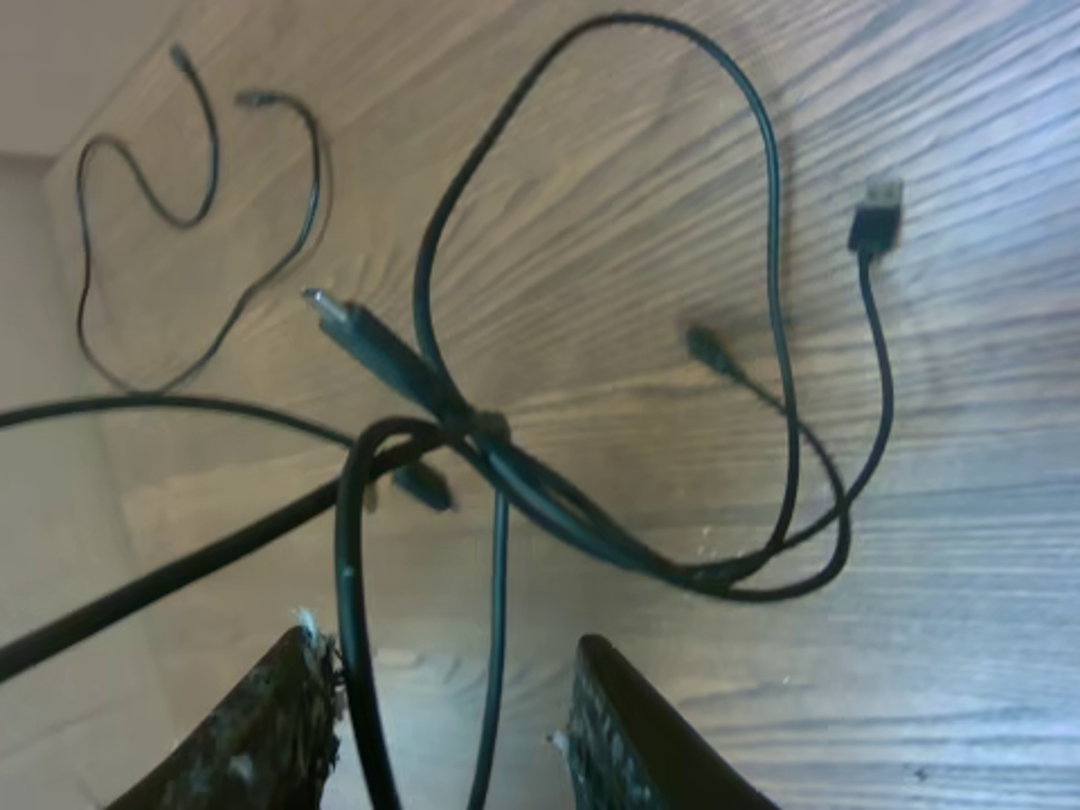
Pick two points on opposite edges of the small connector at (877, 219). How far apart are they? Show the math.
Physical span ≈ 3.0 cm
Edge pixels: (869, 255), (887, 180)
Span in pixels = √((887 - 869)² + (255 - 180)²) = 77 px
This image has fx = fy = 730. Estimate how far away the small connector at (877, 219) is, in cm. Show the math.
Distance = focal length × physical span / span in pixels = 730 × 3.0 / 77 = 28.4 cm
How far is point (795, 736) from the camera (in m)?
0.357
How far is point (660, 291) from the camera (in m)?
0.365
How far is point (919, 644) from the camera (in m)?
0.313
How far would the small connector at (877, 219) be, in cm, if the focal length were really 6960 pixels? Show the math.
Distance = focal length × physical span / span in pixels = 6960 × 3.0 / 77 = 271.2 cm
